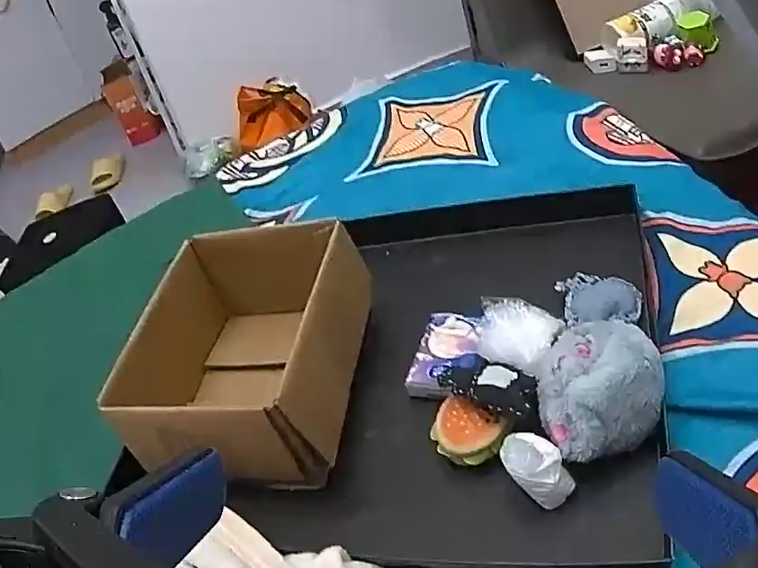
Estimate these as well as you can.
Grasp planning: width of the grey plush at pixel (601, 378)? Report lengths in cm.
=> 8.1cm
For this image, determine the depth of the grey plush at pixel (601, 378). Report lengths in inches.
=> 15.8in
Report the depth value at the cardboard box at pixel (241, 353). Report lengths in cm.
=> 57.8cm
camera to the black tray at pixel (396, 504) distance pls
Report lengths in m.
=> 0.444m
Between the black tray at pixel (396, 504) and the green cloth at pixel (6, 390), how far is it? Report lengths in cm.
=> 52.4cm
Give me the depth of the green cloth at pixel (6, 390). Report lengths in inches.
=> 26.0in
